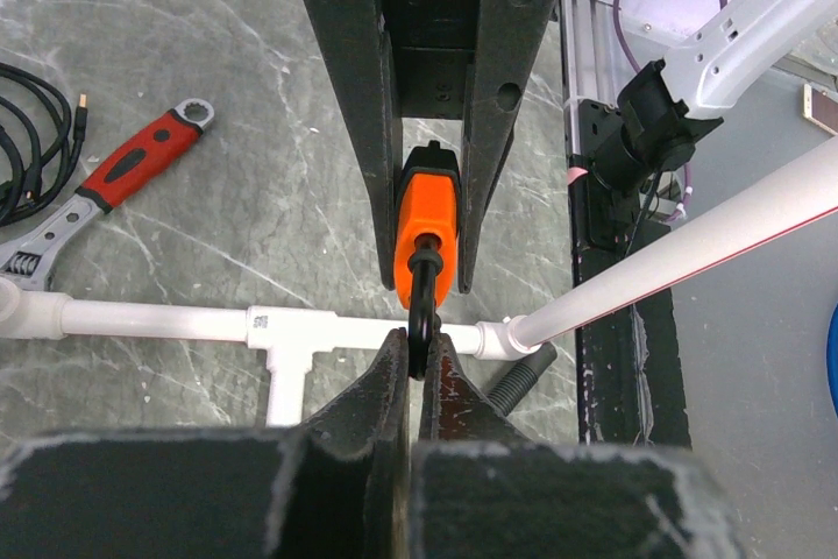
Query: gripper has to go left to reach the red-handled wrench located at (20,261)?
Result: yes
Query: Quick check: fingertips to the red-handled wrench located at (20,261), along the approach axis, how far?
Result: roughly 6.2 inches
